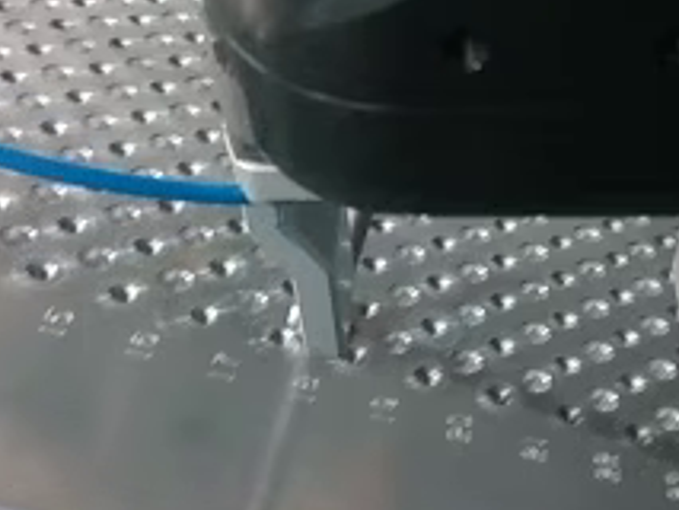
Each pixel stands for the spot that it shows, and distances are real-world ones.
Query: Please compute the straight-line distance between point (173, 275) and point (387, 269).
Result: 6.1 cm
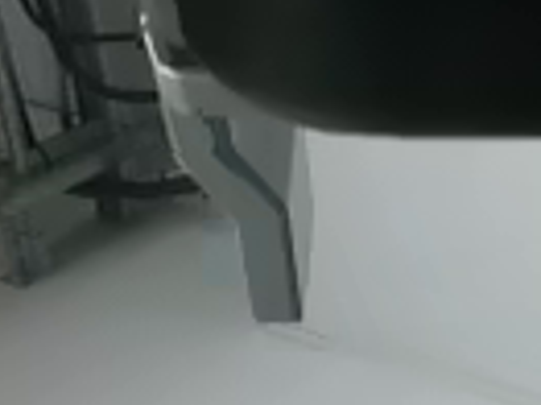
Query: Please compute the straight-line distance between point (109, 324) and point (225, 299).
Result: 18.2 cm
